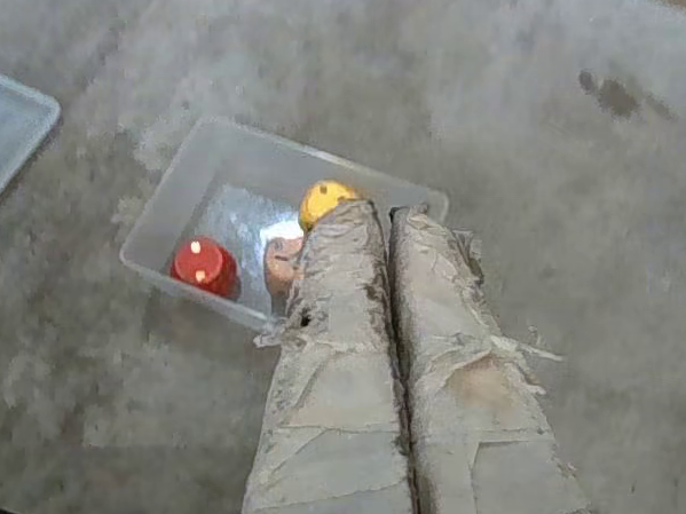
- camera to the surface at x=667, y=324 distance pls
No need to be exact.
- Estimated at 0.71 metres.
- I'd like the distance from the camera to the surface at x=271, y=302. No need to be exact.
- 0.72 metres, roughly.
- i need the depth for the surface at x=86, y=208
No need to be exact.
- Roughly 0.78 metres.
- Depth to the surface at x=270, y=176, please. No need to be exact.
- About 0.78 metres.
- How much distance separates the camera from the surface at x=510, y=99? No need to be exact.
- Roughly 0.82 metres.
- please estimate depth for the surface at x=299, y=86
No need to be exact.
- Estimated at 0.84 metres.
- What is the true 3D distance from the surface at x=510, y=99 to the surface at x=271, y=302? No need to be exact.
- About 0.35 metres apart.
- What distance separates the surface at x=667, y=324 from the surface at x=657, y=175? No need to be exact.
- It comes to 0.16 metres.
